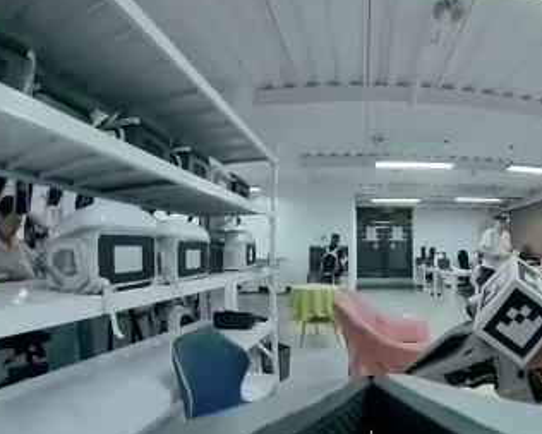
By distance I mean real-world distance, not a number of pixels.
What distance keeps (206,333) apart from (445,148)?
4270 mm

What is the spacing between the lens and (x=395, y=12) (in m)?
1.576

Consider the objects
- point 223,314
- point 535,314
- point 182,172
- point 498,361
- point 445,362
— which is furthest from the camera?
point 223,314

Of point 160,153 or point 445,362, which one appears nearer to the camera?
point 445,362

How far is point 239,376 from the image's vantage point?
114.6cm

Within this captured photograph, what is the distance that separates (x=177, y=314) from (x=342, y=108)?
9.321ft

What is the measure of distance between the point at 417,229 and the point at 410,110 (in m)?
2.522

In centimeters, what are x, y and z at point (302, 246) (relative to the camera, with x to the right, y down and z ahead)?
(63.5, 59.7, 535.4)

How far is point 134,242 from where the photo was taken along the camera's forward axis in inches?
34.23

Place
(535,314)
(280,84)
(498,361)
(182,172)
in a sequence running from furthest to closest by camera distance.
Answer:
1. (280,84)
2. (182,172)
3. (498,361)
4. (535,314)

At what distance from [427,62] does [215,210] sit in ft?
7.465

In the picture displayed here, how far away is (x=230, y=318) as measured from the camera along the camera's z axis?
178.4cm

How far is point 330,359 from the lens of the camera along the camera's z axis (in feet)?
8.104

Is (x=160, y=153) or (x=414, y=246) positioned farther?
(x=414, y=246)

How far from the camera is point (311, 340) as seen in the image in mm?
3069

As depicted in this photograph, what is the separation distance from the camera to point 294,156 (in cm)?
469.6

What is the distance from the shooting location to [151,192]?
133.7cm

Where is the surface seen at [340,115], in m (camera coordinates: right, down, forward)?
(0.845, -1.353, 3.267)

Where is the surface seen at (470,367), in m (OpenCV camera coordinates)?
(0.193, 0.156, 0.181)

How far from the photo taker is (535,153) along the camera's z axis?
2.845 m

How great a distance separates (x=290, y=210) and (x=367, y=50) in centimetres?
379.3

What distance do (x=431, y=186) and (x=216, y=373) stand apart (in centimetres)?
482.7

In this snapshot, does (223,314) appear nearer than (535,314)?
No
